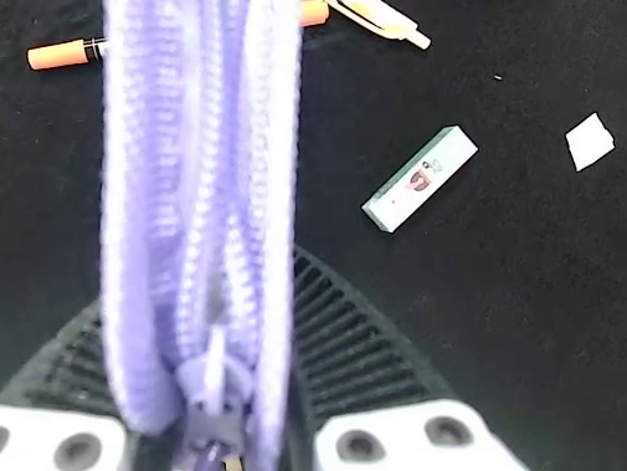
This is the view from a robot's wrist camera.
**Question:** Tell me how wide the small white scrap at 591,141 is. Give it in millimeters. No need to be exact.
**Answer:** 24 millimeters

